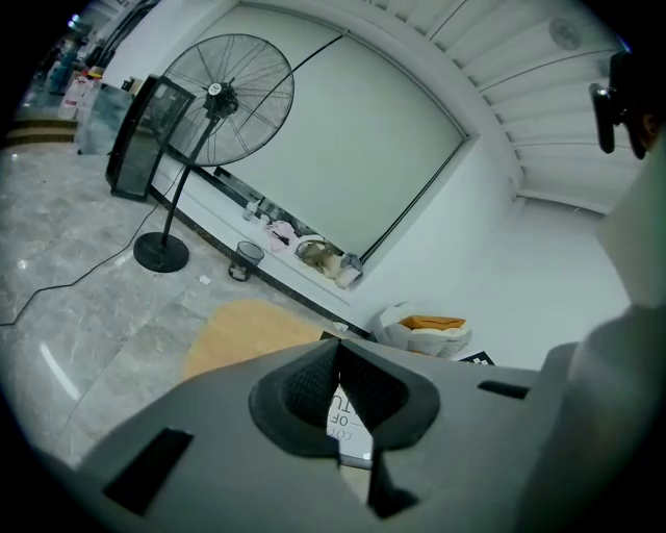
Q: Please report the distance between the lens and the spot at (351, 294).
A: Roughly 150.7 cm from the viewpoint.
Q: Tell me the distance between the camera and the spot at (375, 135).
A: 118.5 cm.
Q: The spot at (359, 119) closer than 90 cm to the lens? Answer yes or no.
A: no
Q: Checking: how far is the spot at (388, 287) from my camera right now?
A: 152.0 cm from the camera.
